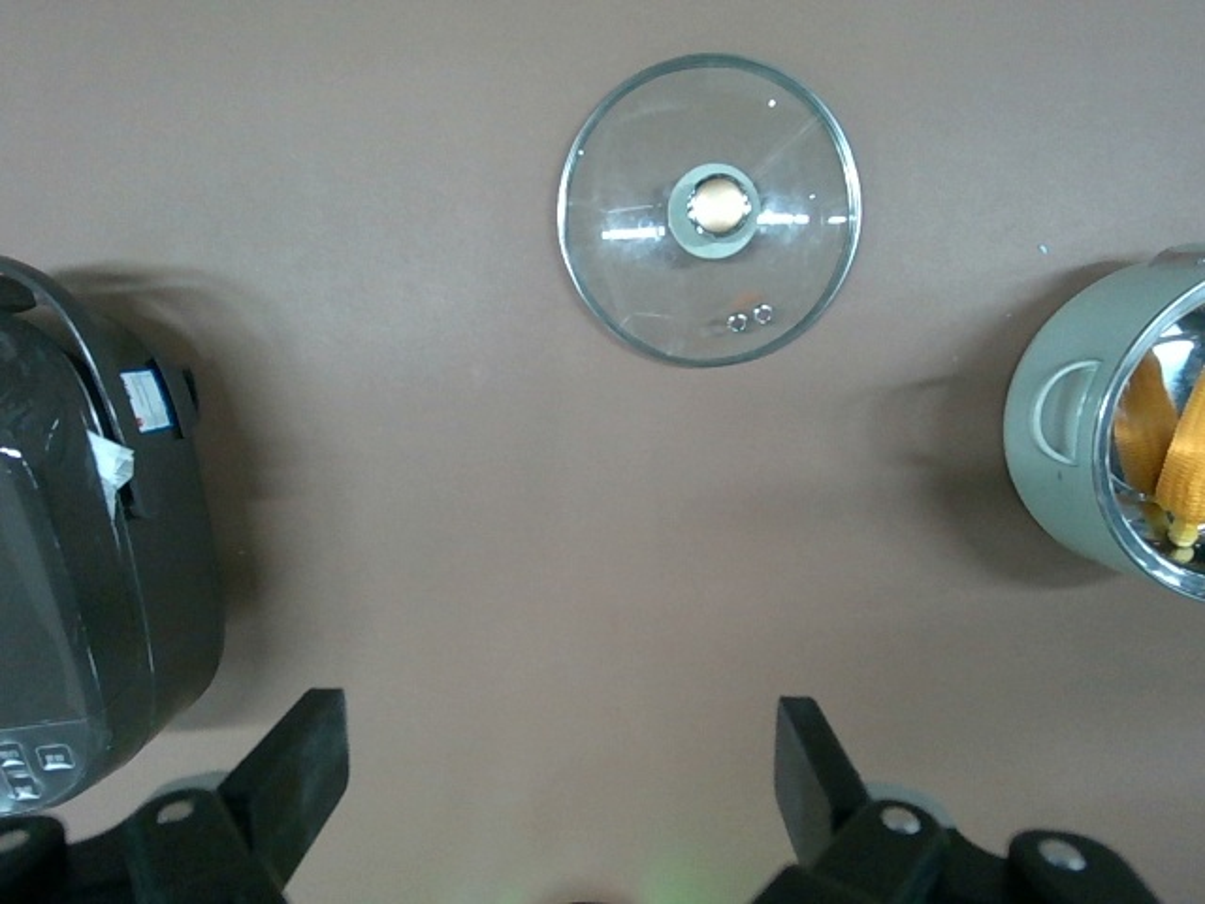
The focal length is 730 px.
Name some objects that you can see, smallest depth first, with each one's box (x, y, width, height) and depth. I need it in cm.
- yellow corn cob: [1115, 352, 64, 181]; 53.8 cm
- glass pot lid: [557, 55, 303, 310]; 54.6 cm

